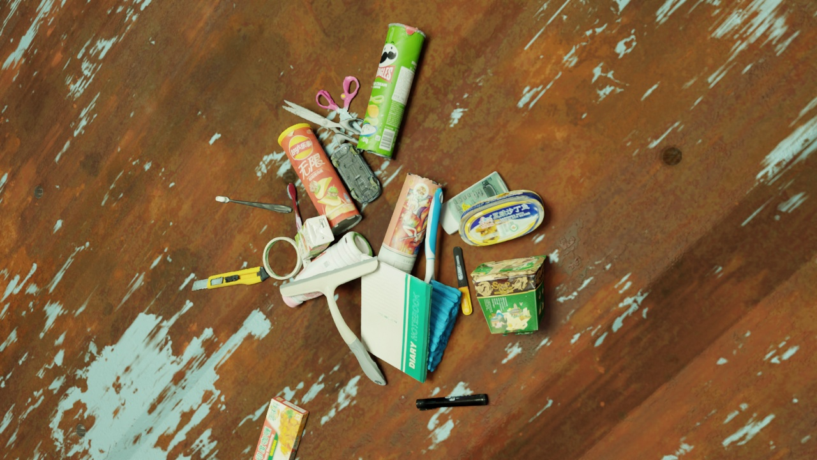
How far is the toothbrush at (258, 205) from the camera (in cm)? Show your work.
Edges: (215, 198), (293, 210)
Actual size across the line of sight ≈ 16.2 cm
Apparent size = sqrt((293 - 215)^2 + (210 - 198)^2) = 79 px
Focal length ≈ 590 px
Depth = focal length * actual size / apparent size = 590 * 16.2 / 79 = 121.0 cm
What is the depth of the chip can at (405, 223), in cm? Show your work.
Edges: (425, 178), (393, 266)
Actual size across the line of sight ≈ 17.1 cm
Apparent size = sqrt((425 - 393)^2 + (266 - 178)^2) = 94 px
Depth = focal length * actual size / apparent size = 590 * 17.1 / 94 = 107.3 cm
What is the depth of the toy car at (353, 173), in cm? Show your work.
Edges: (337, 146), (374, 200)
Actual size across the line of sight ≈ 12.4 cm
Apparent size = sqrt((374 - 337)^2 + (200 - 146)^2) = 65 px
Depth = focal length * actual size / apparent size = 590 * 12.4 / 65 = 112.6 cm
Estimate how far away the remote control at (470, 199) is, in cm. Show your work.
Edges: (441, 225), (502, 177)
Actual size across the line of sight ≈ 13.7 cm
Apparent size = sqrt((502 - 441)^2 + (225 - 177)^2) = 78 px
Depth = focal length * actual size / apparent size = 590 * 13.7 / 78 = 103.6 cm
